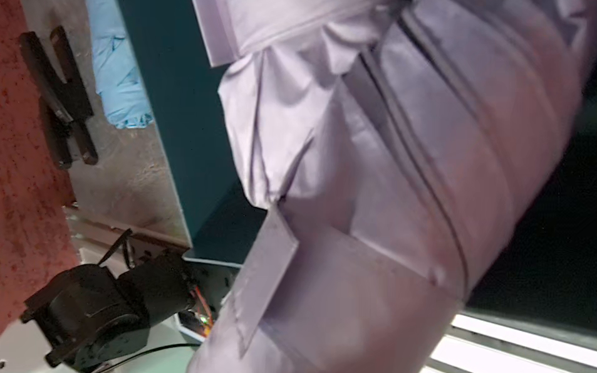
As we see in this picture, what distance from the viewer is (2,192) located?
60.5 centimetres

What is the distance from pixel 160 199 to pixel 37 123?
1.017 feet

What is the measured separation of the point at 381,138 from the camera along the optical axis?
11.7 cm

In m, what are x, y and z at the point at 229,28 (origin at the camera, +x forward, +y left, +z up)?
(0.178, 0.028, 0.060)

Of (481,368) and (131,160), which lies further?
(131,160)

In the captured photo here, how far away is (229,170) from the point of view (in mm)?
229

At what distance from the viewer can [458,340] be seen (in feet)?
0.910

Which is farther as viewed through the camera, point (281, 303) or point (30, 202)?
point (30, 202)

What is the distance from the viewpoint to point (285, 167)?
153 millimetres

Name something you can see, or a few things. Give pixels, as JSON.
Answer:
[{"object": "lilac umbrella", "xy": [346, 350]}]

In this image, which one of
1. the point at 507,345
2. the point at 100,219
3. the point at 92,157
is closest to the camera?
the point at 507,345

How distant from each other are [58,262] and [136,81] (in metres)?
0.437

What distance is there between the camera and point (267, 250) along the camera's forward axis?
117 millimetres

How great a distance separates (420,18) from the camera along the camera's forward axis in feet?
0.412

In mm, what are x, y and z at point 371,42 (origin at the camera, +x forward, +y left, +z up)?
(140, -23, 42)

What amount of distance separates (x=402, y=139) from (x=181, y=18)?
13.8cm

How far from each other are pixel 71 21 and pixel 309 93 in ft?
1.517

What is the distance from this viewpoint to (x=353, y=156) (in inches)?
4.65
